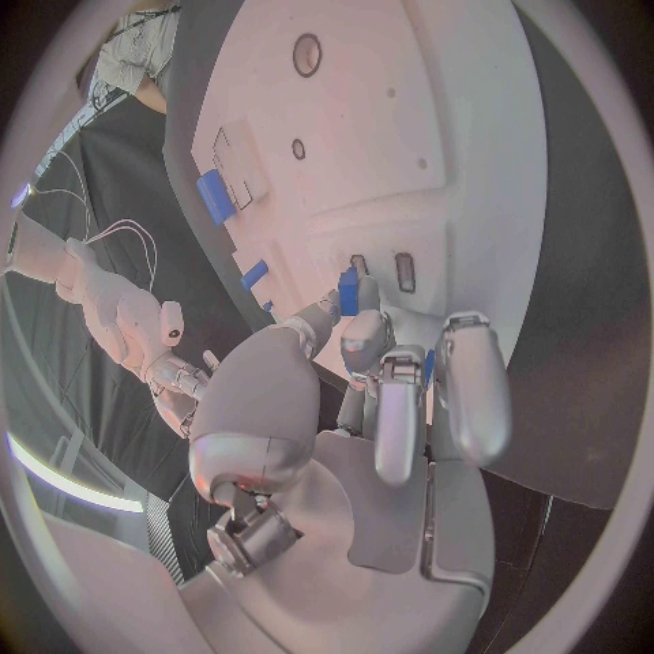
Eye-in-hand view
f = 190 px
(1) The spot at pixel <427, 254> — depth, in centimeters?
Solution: 9.2 centimeters from the camera.
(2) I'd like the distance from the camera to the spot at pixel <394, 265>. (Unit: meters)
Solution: I'd say 0.112 meters.
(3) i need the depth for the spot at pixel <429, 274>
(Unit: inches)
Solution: Around 3.9 inches.
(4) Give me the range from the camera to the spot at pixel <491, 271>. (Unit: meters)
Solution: Around 0.076 meters.
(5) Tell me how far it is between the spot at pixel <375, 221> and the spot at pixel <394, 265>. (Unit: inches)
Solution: It comes to 1.0 inches.
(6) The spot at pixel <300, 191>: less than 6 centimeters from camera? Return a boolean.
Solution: false
